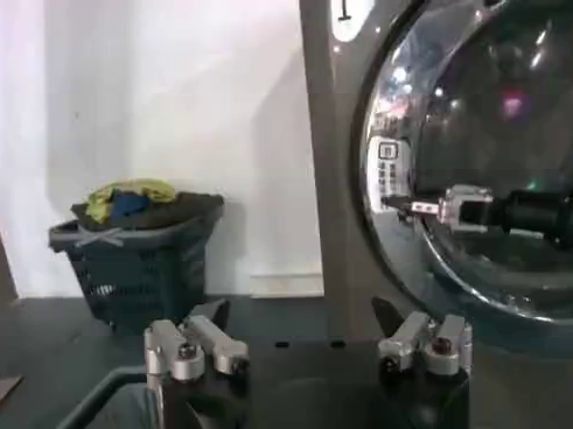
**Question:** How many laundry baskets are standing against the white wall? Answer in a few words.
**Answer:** Just one basket

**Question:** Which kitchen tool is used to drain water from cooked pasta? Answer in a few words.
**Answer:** A colander

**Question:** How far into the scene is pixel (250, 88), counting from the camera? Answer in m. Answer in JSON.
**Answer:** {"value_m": 1.24}

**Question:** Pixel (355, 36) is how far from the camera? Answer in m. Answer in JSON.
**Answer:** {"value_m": 0.50}

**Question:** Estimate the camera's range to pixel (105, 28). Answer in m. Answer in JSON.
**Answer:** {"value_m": 1.25}

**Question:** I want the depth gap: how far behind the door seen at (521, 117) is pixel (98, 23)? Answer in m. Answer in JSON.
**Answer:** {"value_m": 0.72}

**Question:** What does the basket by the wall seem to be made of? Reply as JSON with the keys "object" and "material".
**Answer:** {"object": "basket", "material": "plastic"}

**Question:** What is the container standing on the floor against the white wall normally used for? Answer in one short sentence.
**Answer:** It is normally used for holding and carrying laundry.

